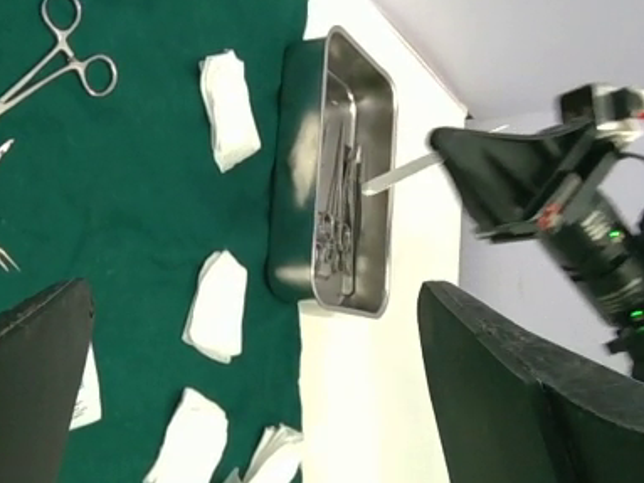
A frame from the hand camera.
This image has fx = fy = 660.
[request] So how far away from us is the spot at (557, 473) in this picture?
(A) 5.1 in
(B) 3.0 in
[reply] (B) 3.0 in
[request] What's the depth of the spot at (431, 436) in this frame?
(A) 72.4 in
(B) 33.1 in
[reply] (B) 33.1 in
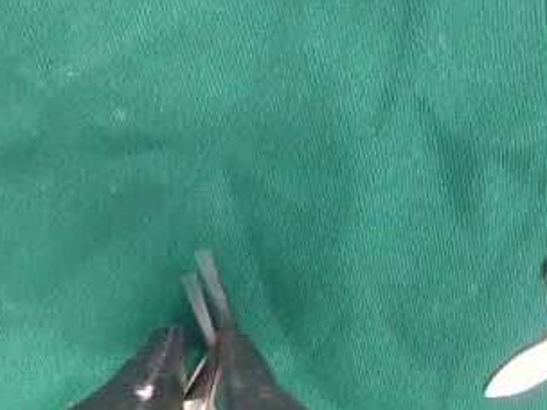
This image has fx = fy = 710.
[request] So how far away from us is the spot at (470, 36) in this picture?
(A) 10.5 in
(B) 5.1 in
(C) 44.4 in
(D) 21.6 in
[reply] (B) 5.1 in
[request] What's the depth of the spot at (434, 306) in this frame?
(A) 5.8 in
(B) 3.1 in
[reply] (A) 5.8 in
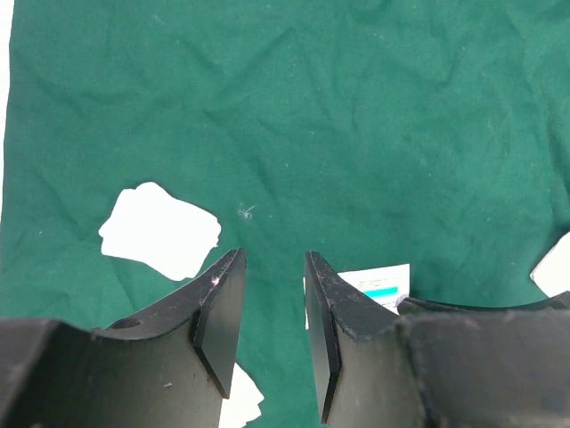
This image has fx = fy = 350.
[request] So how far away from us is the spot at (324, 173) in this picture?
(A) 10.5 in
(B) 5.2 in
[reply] (A) 10.5 in
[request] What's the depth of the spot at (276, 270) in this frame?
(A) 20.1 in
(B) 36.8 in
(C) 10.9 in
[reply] (C) 10.9 in
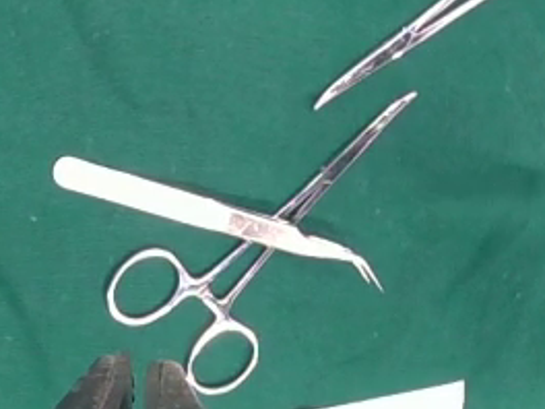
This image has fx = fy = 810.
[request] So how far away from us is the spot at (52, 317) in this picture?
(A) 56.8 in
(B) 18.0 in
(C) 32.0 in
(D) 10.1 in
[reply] (D) 10.1 in
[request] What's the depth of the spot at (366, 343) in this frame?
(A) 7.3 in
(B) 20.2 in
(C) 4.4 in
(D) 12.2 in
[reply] (D) 12.2 in
